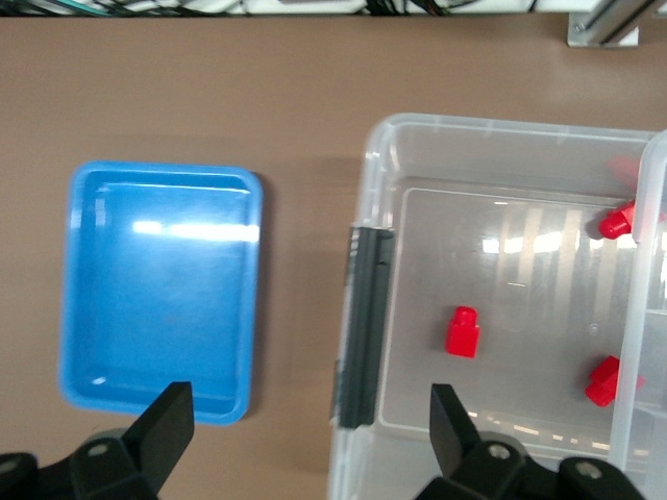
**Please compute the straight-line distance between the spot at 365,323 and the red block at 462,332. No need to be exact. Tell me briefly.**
~17 cm

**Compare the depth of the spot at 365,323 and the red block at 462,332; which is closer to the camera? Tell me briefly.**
Looks like the spot at 365,323.

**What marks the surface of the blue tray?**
A bright streak of reflected light runs across its shiny surface.

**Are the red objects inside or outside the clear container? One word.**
Inside

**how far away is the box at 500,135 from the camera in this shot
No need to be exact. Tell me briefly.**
Approximately 35 cm.

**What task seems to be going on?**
A robot seems to be moving small red objects between the clear container and the blue tray.

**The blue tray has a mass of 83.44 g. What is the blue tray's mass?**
83.44 g

